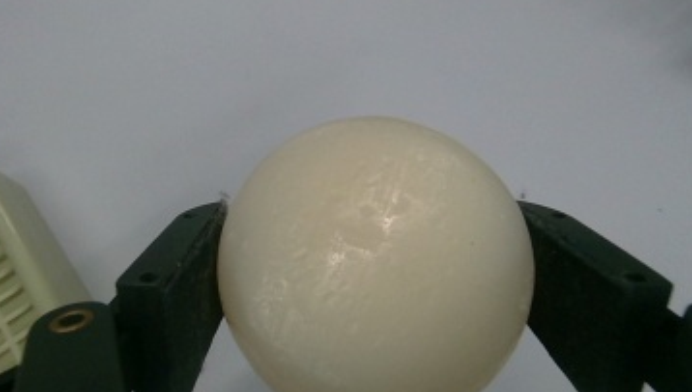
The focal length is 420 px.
Query: Relative to the camera, is the surface at (689, 53) farther off than the surface at (259, 228)?
Result: Yep
Query: If you measured straight from the cream-white ball seen at (374, 267) to the surface at (66, 58) with a ruler, what would you get? No need to be exact.
Result: ~258mm
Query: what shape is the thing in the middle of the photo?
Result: it's round, like a ball.
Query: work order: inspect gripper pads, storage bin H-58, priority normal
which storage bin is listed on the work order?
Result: bin H-58
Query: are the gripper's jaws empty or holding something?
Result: holding something
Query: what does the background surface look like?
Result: it's a plain, smooth, pale grey-white surface.
